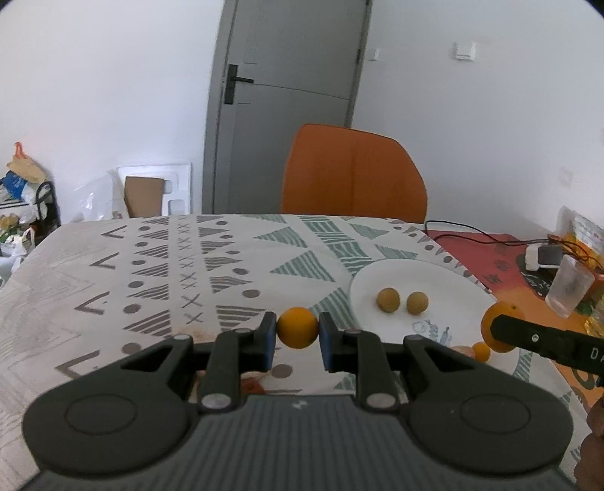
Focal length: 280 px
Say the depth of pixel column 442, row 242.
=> Somewhere near 533 mm.
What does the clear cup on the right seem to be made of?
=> Clear plastic or glass
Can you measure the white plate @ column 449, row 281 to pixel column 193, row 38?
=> Roughly 1606 mm in a straight line.
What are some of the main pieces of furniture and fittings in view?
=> A table, a chair, a door and a wall switch
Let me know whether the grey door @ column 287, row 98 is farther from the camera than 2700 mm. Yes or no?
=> No.
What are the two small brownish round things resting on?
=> A white plate
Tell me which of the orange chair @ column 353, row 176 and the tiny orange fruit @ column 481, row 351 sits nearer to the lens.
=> The tiny orange fruit, it seems.
